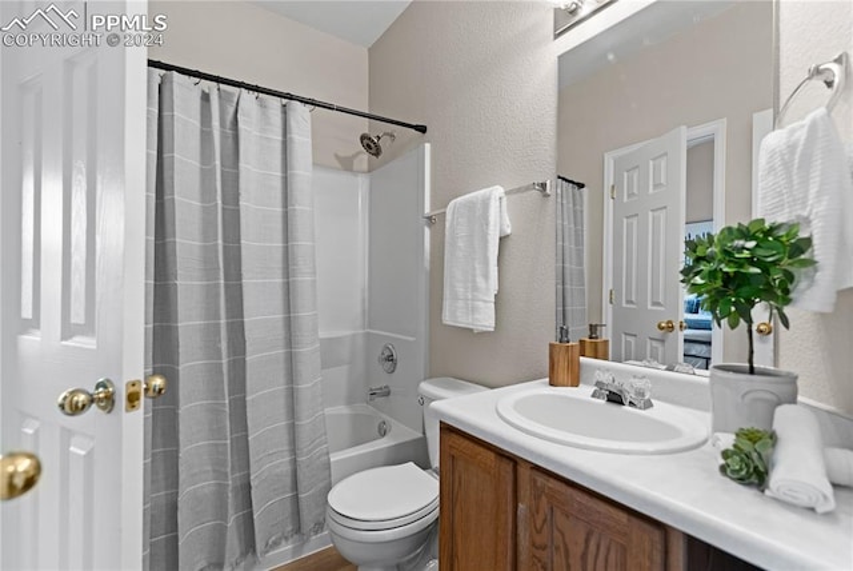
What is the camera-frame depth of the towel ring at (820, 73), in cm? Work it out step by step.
Edge pixels: (834, 57), (779, 127)
True span across the view ≈ 17.9 cm
Span in the image = √((834 − 779)² + (127 − 57)²) = 89 px
Focal length ≈ 410 px
Distance = focal length × true span / span in the image = 410 × 17.9 / 89 = 82.5 cm
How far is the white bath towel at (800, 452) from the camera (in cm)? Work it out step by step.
Edge pixels: (800, 405), (800, 507)
True span across the view ≈ 15.0 cm
Span in the image = 507 − 405 = 102 px
Distance = focal length × true span / span in the image = 410 × 15.0 / 102 = 60.3 cm
